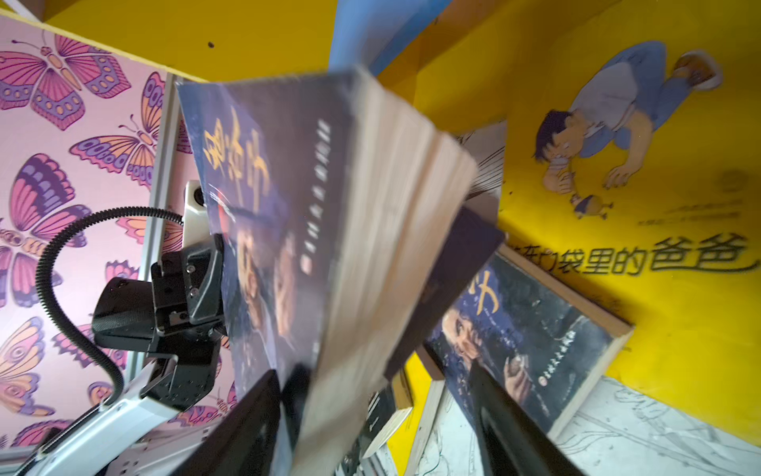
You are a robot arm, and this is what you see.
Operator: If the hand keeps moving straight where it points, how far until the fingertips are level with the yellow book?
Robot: Approx. 4.2 inches
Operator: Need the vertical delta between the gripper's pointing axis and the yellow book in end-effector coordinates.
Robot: Down 9.6 inches
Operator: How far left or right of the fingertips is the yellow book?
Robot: Right 1.6 inches
